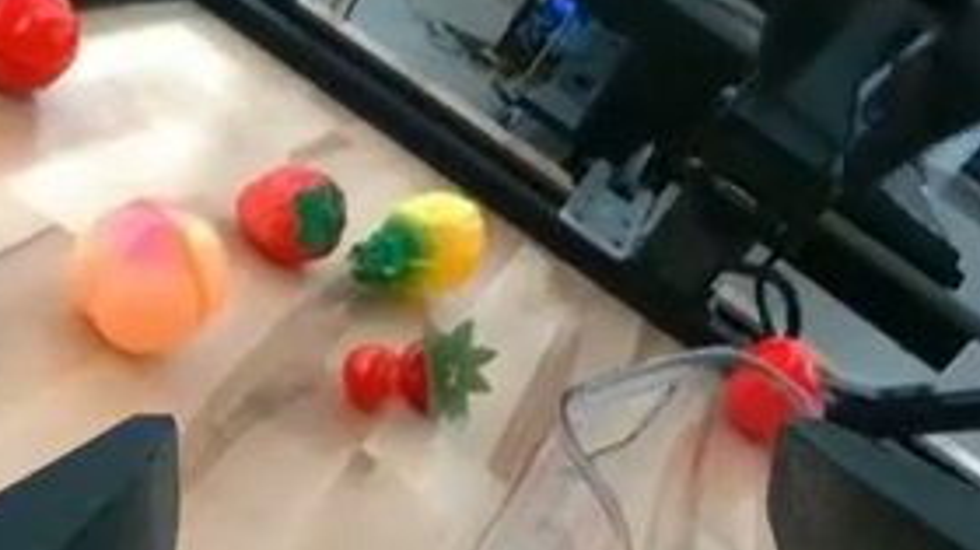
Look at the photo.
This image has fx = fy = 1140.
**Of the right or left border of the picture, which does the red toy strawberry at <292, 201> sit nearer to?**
left

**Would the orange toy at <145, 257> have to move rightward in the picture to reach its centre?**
yes

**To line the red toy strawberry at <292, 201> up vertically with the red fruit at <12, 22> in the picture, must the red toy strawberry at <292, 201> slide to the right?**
no

